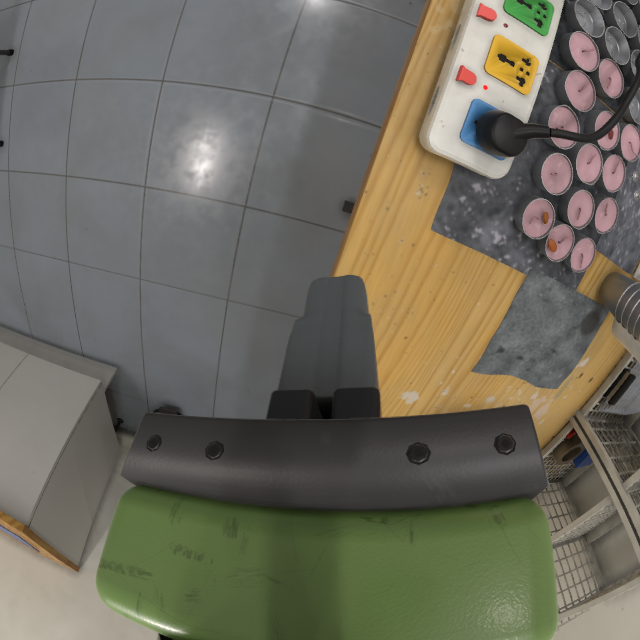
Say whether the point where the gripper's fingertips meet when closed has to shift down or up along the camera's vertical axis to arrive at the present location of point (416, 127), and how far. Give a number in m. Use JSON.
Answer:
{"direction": "up", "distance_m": 0.145}

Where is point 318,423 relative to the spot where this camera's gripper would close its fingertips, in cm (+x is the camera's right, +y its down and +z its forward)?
(-1.0, 2.4, -6.4)

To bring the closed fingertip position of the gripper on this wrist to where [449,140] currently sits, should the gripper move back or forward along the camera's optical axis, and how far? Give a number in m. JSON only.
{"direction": "forward", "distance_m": 0.063}

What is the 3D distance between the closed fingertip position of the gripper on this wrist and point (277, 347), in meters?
1.17

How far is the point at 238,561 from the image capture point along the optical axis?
0.05 meters

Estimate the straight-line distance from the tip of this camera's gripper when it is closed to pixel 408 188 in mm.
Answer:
163

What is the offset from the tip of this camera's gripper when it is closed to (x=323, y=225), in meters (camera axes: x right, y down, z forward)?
(0.002, -0.298, 0.882)

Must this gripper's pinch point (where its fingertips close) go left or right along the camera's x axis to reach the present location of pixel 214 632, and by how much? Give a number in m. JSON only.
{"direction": "left", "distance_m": 0.028}

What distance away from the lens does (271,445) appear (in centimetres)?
6.5

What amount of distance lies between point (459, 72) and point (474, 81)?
1.2 cm

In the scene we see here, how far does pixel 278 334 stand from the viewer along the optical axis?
1.25 m

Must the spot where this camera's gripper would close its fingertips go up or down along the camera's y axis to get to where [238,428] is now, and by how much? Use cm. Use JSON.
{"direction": "down", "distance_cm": 2.7}

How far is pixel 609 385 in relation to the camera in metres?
0.37

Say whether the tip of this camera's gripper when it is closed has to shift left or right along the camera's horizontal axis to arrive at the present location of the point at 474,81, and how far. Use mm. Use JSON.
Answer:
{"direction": "right", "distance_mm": 96}

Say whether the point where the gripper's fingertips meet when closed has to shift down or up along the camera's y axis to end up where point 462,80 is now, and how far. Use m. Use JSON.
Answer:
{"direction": "up", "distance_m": 0.159}

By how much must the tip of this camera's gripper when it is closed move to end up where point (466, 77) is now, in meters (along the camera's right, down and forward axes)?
(0.090, -0.161, 0.032)

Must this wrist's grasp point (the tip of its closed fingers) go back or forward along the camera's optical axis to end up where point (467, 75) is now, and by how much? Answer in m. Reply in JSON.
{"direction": "forward", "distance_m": 0.032}

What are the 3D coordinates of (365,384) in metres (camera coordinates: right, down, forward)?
(0.011, 0.016, 0.080)
